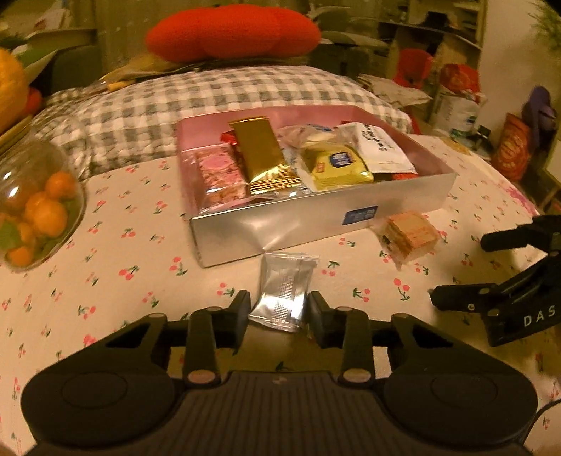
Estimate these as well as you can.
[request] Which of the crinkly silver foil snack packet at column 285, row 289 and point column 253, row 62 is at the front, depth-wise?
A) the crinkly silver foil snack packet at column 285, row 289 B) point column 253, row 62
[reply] A)
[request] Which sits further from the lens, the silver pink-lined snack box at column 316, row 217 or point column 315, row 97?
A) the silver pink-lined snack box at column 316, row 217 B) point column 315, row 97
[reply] B)
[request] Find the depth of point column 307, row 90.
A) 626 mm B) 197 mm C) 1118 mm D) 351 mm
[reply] D)
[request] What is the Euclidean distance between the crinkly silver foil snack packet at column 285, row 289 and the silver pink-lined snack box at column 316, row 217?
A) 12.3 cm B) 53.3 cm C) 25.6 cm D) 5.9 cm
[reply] D)
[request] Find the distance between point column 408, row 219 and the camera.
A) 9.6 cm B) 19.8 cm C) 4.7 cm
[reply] B)
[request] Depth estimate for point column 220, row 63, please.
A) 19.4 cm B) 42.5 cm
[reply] B)
